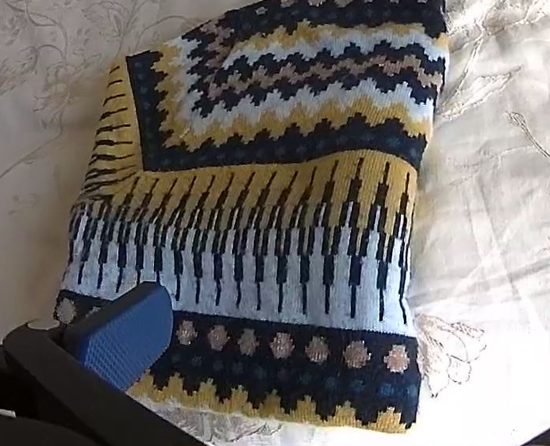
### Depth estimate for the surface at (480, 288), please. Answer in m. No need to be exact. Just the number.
0.27

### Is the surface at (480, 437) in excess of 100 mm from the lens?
yes

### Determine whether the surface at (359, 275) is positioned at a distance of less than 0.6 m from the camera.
yes

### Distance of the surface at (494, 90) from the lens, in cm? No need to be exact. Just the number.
32

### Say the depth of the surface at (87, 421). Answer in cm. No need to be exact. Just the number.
7

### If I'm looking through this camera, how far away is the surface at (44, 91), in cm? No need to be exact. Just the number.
47

